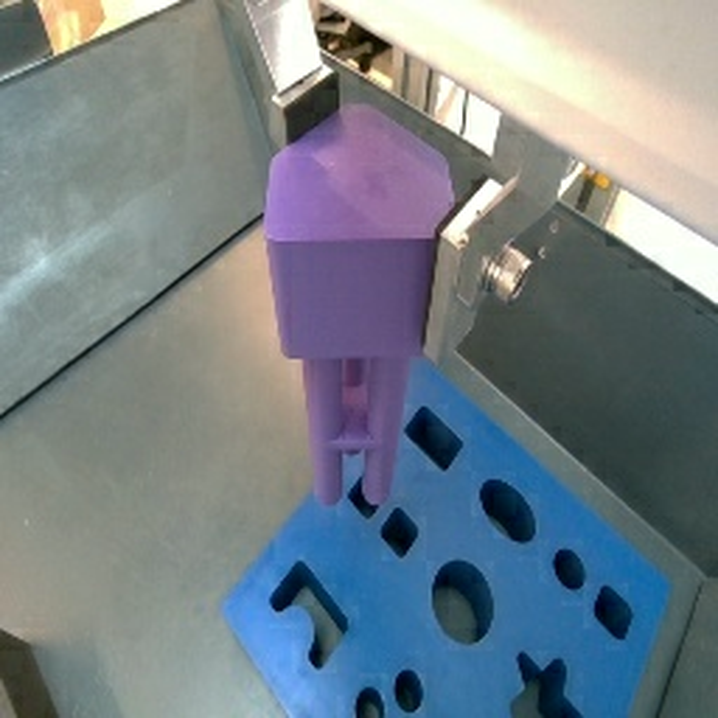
(1) What's the depth of pixel 49,298 in this frame? Report lengths in inches.
Solution: 17.0 inches
(2) Checking: how far is pixel 74,93 from the blue block @ 475,604? Report lengths in inches.
Solution: 20.0 inches
(3) Depth reading at pixel 74,93? Report lengths in inches.
Solution: 16.8 inches
(4) Which has the larger depth value, the blue block @ 475,604 or pixel 40,343?
Solution: pixel 40,343
(5) how far away is pixel 40,343 from pixel 699,615
Report lengths in inches.
Solution: 24.1 inches
(6) Give me the depth of pixel 51,688. Report lengths in inches.
Solution: 12.5 inches
